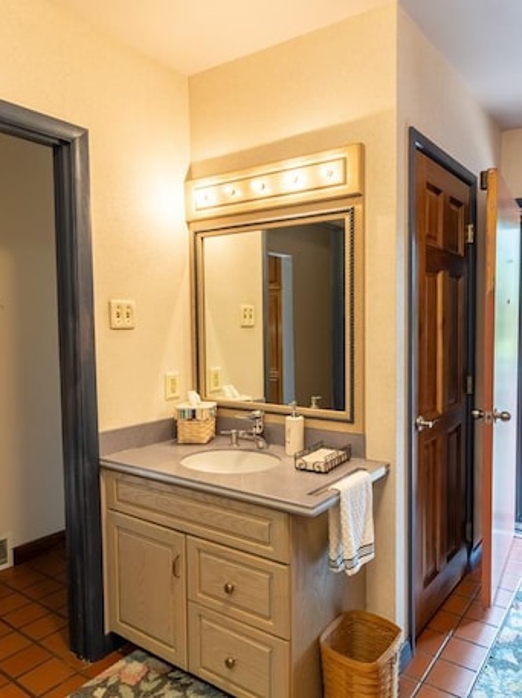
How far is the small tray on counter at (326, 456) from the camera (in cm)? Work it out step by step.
Endpoints: (294, 456), (350, 459)
Real size: about 19.5 cm
Size in the image = sqrt((350 - 294)^2 + (459 - 456)^2) = 56 px
Focal length: about 510 px
Distance from the camera = focal length * real size / size in the image = 510 * 19.5 / 56 = 177.6 cm
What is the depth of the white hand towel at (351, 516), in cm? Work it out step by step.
Endpoints: (351, 473), (351, 576)
Real size: about 31.6 cm
Size in the image = 576 - 473 = 103 px
Distance from the camera = focal length * real size / size in the image = 510 * 31.6 / 103 = 156.5 cm
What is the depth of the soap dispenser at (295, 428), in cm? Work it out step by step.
Endpoints: (295, 400), (294, 457)
Real size: about 21.4 cm
Size in the image = sqrt((295 - 294)^2 + (457 - 400)^2) = 57 px
Distance from the camera = focal length * real size / size in the image = 510 * 21.4 / 57 = 191.5 cm
